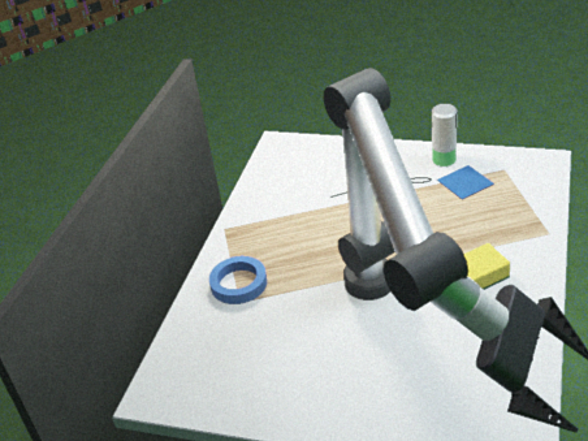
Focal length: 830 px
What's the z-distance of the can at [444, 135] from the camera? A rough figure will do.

1.8 m.

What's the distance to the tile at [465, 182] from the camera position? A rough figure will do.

1.8 m.

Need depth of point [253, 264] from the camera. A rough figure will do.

1.6 m.

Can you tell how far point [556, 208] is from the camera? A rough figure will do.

1.7 m.

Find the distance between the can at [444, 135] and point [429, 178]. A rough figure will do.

0.1 m.

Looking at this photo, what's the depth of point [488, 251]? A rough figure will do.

1.5 m.

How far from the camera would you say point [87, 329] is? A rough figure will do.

1.6 m.

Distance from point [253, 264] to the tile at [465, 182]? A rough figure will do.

0.5 m.

